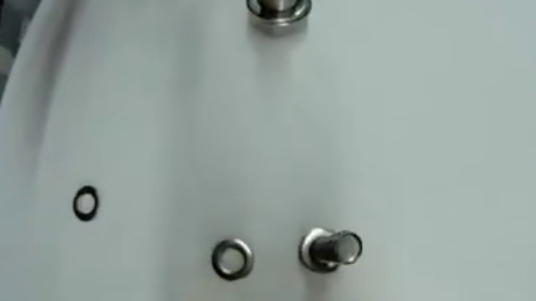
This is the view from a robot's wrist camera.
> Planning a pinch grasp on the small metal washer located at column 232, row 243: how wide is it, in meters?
I'd say 0.019 meters.
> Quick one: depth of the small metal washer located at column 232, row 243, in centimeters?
Maybe 14.2 centimeters.
